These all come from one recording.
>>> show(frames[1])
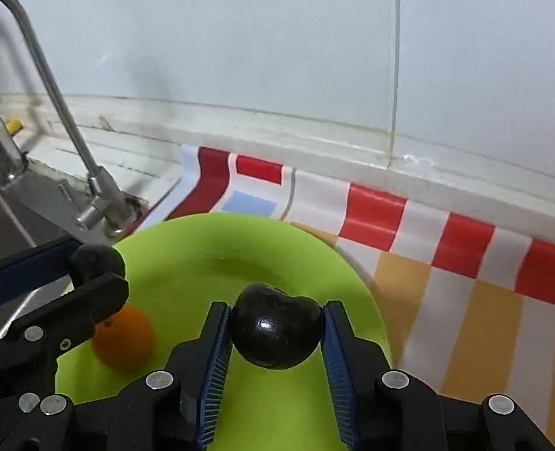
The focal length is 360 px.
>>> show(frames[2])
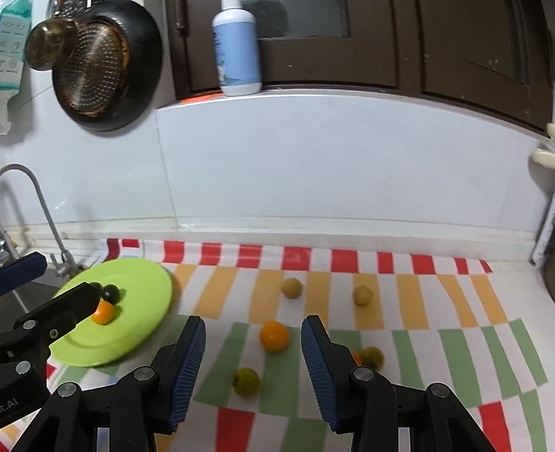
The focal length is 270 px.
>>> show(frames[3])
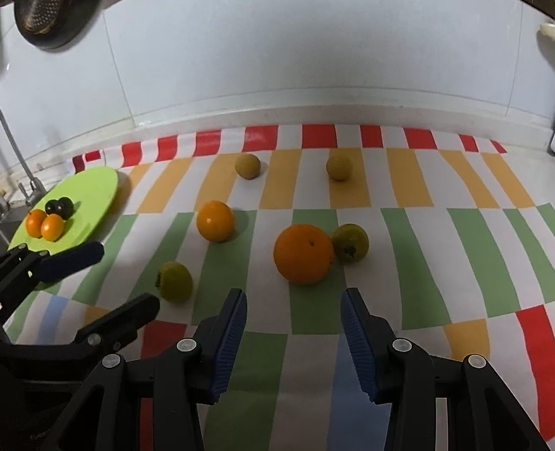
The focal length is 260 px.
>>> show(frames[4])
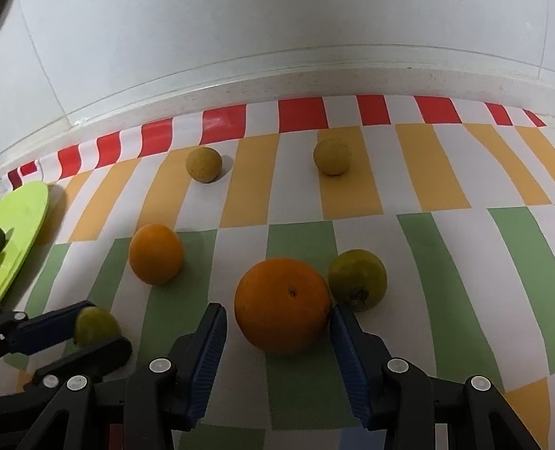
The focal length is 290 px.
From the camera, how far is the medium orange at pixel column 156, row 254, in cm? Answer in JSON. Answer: {"answer_cm": 14.4}
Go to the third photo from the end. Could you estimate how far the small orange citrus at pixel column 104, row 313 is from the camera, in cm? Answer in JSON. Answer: {"answer_cm": 28.8}
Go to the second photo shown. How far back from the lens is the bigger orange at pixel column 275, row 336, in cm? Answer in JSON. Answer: {"answer_cm": 26.6}
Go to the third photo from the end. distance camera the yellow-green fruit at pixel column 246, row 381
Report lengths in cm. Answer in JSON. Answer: {"answer_cm": 22.0}
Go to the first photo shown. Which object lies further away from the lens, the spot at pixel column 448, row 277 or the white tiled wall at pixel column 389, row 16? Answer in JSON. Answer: {"answer": "spot at pixel column 448, row 277"}
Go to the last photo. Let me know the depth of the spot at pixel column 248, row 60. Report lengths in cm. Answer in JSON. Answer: {"answer_cm": 24.7}
